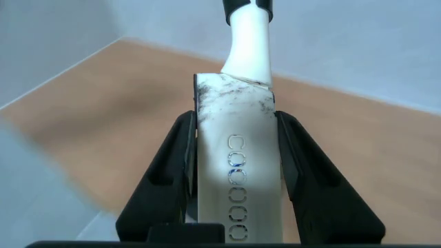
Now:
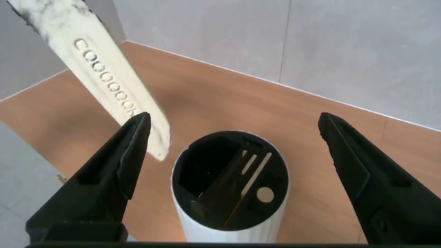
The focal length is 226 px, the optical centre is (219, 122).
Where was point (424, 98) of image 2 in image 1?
[420, 80]
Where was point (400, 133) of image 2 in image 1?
[397, 118]
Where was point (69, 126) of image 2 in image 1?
[69, 128]
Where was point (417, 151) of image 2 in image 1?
[414, 135]
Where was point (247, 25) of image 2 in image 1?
hidden
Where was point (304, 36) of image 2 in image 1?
[296, 23]
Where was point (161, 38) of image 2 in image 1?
[155, 33]
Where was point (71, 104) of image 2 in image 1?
[69, 106]
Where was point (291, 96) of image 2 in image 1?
[287, 85]
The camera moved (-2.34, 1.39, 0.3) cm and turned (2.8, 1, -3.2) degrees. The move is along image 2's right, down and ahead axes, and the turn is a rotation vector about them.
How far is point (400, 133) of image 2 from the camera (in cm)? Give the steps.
In image 1: (397, 118)
Lens distortion: small
Without the rotation = (397, 118) rotated by (-2.8, -1, 3.2) degrees = (391, 139)
Disparity in x = 391 - 400 = -9 px, too small to triangulate
Estimated depth: about 59.6 cm
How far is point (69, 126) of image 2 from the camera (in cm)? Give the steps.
In image 1: (69, 128)
Lens distortion: small
Without the rotation = (69, 128) rotated by (-2.8, -1, 3.2) degrees = (63, 131)
Disparity in x = 63 - 69 = -6 px, too small to triangulate
Estimated depth: about 69.7 cm
